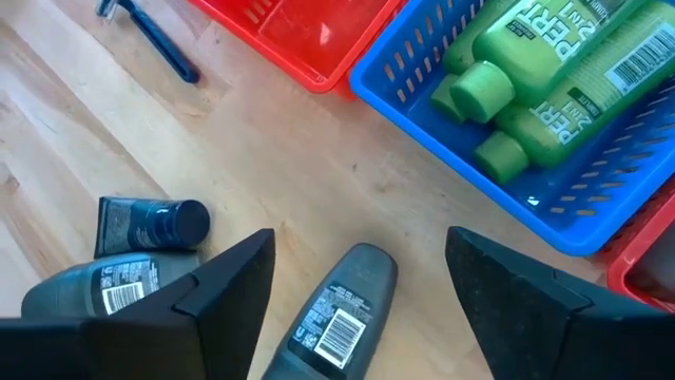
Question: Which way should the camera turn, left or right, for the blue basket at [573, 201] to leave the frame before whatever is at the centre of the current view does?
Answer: left

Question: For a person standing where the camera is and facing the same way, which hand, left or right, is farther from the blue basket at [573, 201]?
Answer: left

